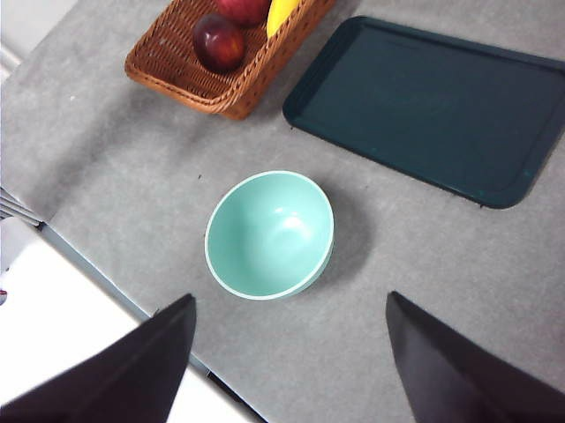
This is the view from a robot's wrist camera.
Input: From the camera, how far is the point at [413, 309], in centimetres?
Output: 10.6 cm
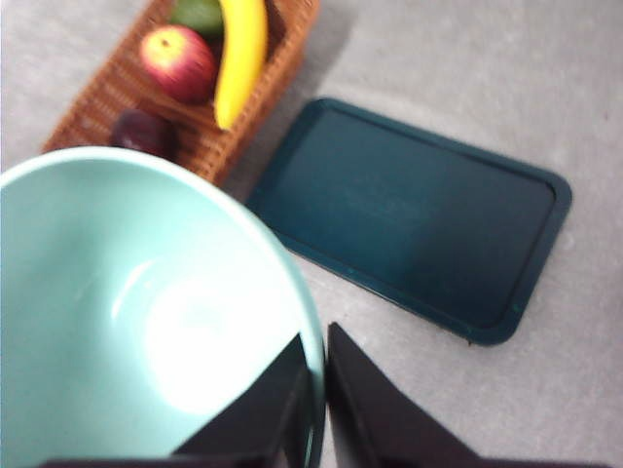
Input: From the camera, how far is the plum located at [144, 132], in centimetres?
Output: 42.2 cm
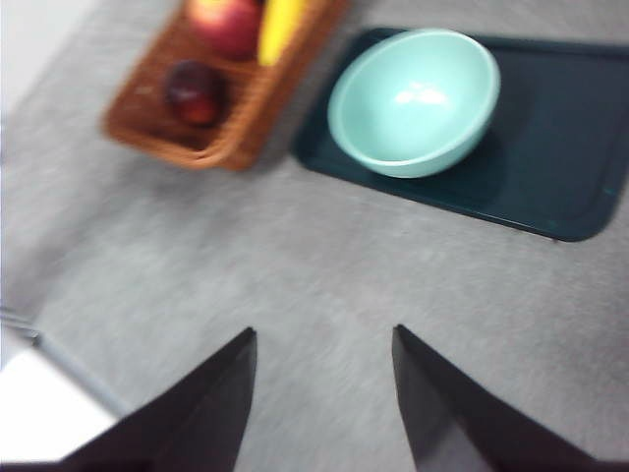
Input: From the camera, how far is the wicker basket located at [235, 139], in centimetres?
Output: 38.3 cm
